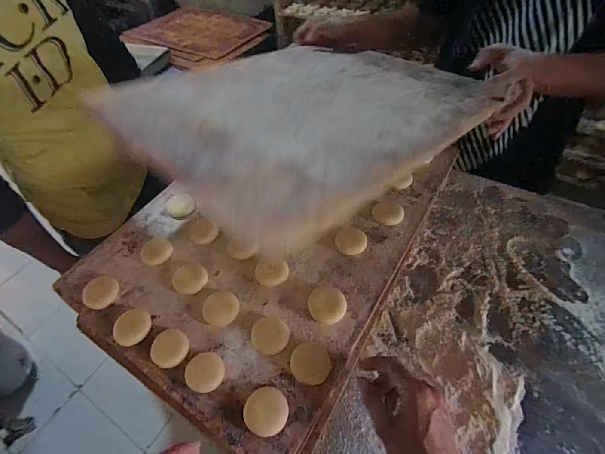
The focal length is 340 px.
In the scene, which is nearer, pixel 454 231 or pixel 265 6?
pixel 454 231

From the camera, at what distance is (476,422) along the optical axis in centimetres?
42.0

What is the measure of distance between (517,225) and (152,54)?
1506mm

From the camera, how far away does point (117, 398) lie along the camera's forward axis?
135.0 centimetres

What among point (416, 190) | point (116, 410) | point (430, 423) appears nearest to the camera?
point (430, 423)

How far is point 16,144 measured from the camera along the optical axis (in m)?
0.668

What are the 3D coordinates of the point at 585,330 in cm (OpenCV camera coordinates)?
(38.1, 14.0, 49.4)

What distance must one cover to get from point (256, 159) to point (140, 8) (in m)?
2.602

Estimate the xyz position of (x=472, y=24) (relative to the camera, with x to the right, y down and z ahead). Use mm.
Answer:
(348, -421, 737)

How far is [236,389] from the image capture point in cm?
39.9

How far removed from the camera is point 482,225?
24.23 inches

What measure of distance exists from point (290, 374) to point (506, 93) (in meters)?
0.547

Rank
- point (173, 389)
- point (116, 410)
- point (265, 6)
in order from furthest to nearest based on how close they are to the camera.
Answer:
1. point (265, 6)
2. point (116, 410)
3. point (173, 389)

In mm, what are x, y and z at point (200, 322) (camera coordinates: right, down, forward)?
(-138, 129, 448)

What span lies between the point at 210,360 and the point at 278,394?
0.095 metres

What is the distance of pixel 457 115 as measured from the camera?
0.532 m

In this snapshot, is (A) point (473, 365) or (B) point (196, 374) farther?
(A) point (473, 365)

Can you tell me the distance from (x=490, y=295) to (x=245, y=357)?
374 mm

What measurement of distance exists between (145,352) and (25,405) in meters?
1.337

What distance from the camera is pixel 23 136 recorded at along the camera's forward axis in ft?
2.222

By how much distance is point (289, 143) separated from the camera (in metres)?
0.422

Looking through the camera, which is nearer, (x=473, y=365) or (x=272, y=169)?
(x=272, y=169)

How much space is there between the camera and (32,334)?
1328 mm
